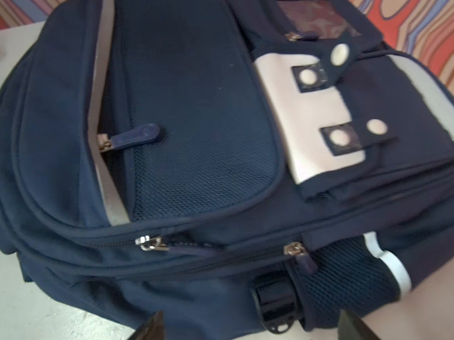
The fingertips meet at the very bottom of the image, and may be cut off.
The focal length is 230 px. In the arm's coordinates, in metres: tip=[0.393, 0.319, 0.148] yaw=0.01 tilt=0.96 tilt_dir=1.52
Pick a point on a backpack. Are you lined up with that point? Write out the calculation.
Backpack: pixel (229, 173)
Going straight down, the gripper lands at: (248, 324)
Offset right in the picture: about -0.017 m
Offset up in the picture: about 0.081 m
Picture right, in the arm's axes = (cos(yaw), sin(yaw)) = (cos(0.01), sin(0.01)) = (1.000, 0.010)
Picture up, in the arm's axes = (-sin(yaw), cos(yaw)) = (-0.010, 1.000)
Move = offset right * picture right + offset up * picture up = -0.017 * (1.000, 0.010) + 0.081 * (-0.010, 1.000) = (-0.018, 0.081) m
Goal = tip + move = (0.393, 0.319) + (-0.018, 0.081) = (0.375, 0.400) m
Length of the move = sqrt((-0.018)^2 + 0.081^2) = 0.083 m
Lined up (within 0.02 m)? 0.083 >= 0.02, so no
